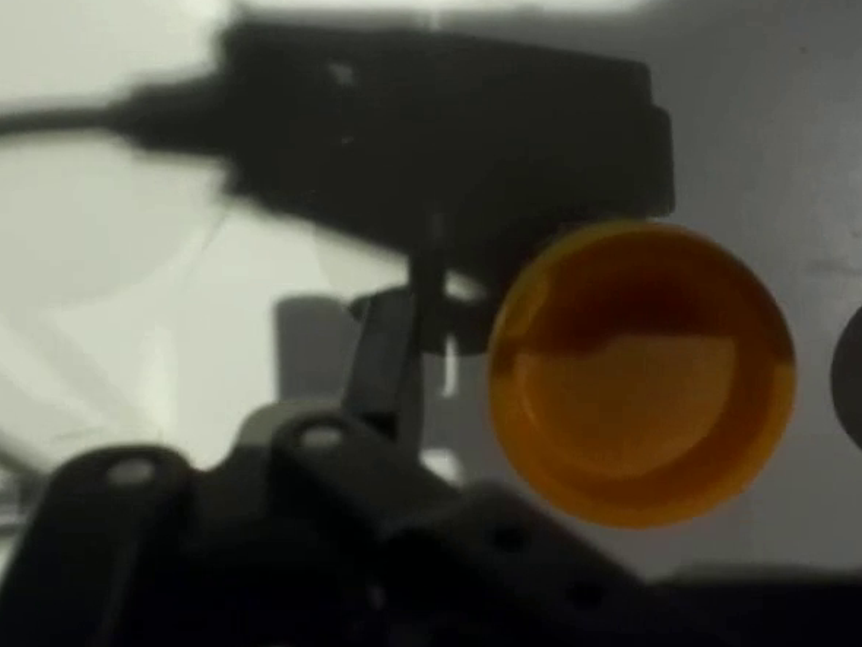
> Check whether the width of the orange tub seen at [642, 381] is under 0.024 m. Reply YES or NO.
NO
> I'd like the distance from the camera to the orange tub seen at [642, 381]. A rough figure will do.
18 cm
